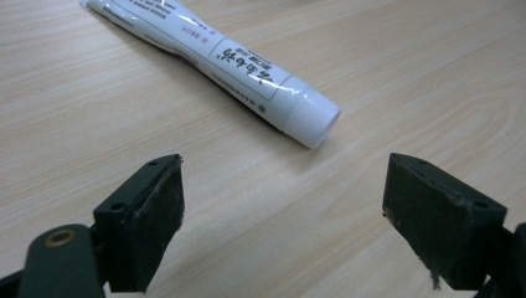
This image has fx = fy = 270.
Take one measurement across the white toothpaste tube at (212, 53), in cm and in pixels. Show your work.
Actual span ≈ 2.4 cm
Endpoints: (201, 71), (224, 36)
Span in the image = √((224 − 201)² + (71 − 36)²) = 42 px
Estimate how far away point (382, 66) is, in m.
0.20
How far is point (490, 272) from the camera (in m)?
0.06
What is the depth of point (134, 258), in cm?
6.3
